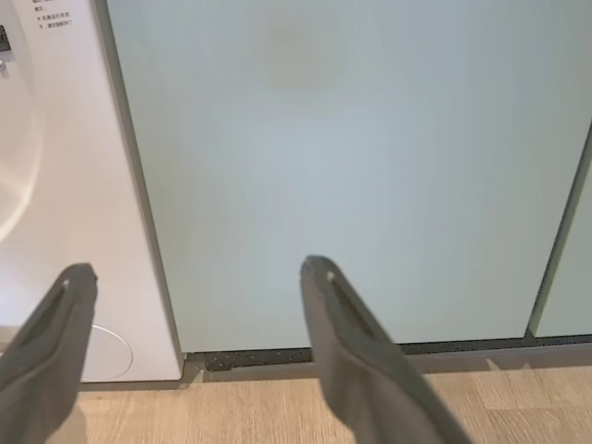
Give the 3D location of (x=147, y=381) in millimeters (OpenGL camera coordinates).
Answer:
(-195, -211, -638)

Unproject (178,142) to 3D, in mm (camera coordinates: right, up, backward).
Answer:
(-108, 73, -444)

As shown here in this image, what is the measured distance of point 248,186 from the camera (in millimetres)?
479

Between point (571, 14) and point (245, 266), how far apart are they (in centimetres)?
35.8

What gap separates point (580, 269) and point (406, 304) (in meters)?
0.180

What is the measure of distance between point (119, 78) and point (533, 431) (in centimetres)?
60.3

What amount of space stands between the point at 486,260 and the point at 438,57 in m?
0.234

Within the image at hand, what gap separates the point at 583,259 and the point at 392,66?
311 millimetres

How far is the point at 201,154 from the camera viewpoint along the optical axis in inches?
17.87

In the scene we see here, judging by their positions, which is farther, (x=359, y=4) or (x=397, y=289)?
(x=397, y=289)

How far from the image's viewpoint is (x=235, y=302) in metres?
0.565

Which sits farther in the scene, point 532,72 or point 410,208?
point 410,208

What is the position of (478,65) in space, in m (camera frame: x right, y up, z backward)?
(0.147, 0.129, -0.440)

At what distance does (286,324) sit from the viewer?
0.594 m

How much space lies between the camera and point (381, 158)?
48.0 centimetres

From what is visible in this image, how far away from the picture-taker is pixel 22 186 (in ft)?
1.533

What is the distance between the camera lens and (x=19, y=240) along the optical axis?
49.0 centimetres

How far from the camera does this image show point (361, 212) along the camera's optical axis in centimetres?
51.1

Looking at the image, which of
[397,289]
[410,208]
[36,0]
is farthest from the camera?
[397,289]

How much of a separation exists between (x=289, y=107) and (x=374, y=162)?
0.321 feet

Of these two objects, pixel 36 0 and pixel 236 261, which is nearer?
pixel 36 0

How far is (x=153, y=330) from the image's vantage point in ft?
1.905

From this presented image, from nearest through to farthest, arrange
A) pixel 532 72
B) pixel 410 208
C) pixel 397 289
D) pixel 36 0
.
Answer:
pixel 36 0
pixel 532 72
pixel 410 208
pixel 397 289
